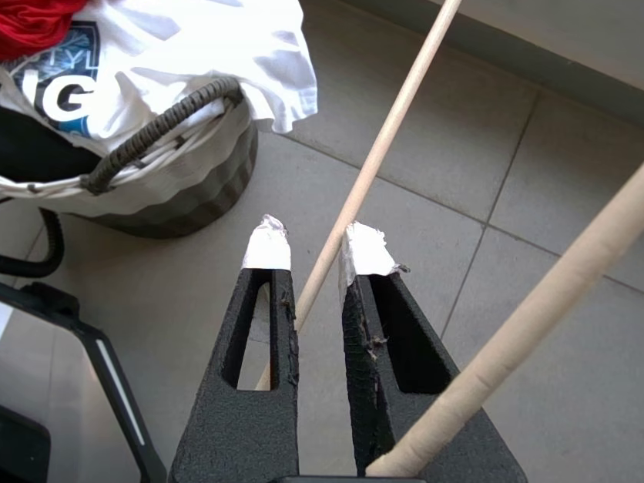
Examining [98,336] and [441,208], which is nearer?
[98,336]

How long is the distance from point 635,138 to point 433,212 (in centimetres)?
32.3

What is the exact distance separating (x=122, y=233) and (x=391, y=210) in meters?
0.397

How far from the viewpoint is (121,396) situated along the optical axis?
47.7cm

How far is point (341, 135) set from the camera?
766 millimetres

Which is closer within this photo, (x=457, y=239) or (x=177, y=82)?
(x=177, y=82)

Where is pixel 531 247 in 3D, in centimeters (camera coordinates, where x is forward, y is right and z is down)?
(76.6, 30.3, 1.0)

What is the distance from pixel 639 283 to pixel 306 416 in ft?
1.700

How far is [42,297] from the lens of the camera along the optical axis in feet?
1.929

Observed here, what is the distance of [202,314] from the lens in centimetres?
71.1

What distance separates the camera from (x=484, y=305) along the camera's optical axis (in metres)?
0.751

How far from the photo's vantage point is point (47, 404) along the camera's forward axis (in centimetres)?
44.3

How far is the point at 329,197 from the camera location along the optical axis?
2.465 feet

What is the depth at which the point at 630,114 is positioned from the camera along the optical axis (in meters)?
0.778

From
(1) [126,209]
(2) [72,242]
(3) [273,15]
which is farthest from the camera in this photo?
(2) [72,242]

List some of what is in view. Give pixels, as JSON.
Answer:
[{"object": "hanger", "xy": [373, 152]}]

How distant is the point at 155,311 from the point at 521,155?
587 millimetres

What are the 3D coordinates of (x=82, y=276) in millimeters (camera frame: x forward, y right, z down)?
(702, -349, 52)
